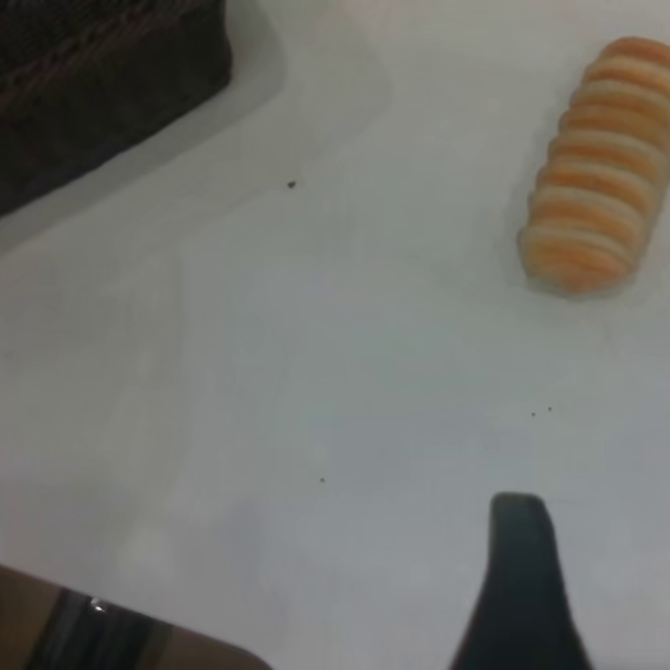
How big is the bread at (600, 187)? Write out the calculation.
Real size ≈ 14.2 cm
Endpoints: (562, 288), (655, 43)
Apparent size = √((655 - 562)² + (288 - 43)²) = 262 px
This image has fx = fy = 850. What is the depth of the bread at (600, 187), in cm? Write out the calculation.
Depth = focal length × real size / apparent size = 850 × 14.2 / 262 = 46.1 cm
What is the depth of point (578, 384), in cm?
42.9
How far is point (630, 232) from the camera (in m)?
0.41
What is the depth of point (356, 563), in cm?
41.3
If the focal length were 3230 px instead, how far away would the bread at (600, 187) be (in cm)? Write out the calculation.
Depth = focal length × real size / apparent size = 3230 × 14.2 / 262 = 175.1 cm
